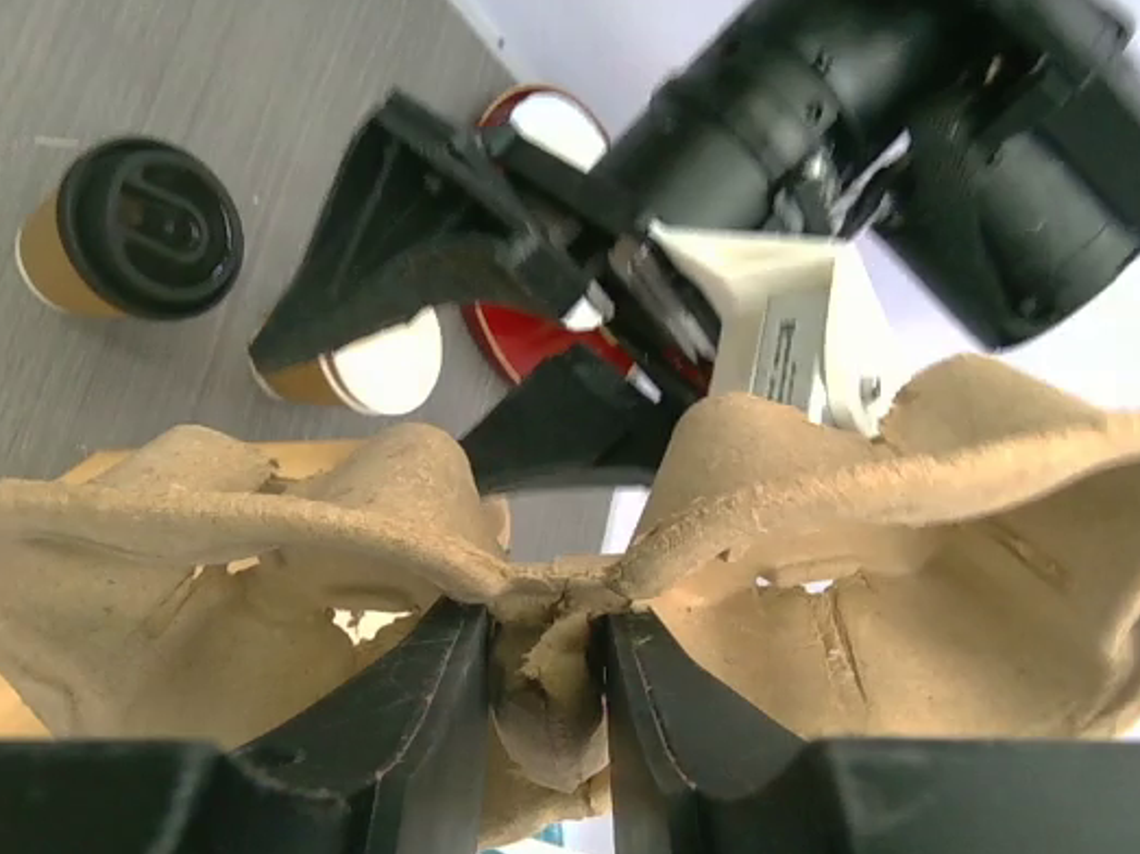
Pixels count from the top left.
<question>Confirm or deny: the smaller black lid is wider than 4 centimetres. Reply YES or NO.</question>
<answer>YES</answer>
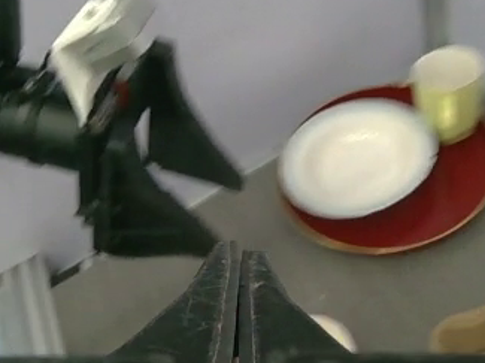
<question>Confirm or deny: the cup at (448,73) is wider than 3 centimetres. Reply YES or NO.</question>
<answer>YES</answer>
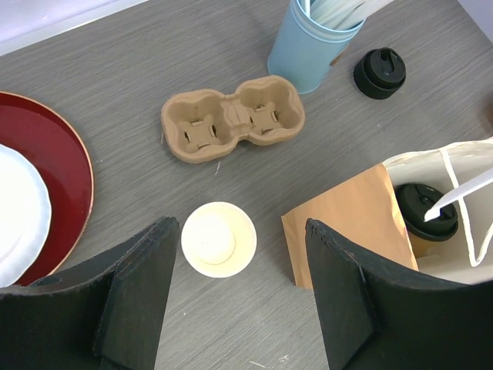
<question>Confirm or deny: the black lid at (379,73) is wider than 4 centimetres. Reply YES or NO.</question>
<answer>YES</answer>
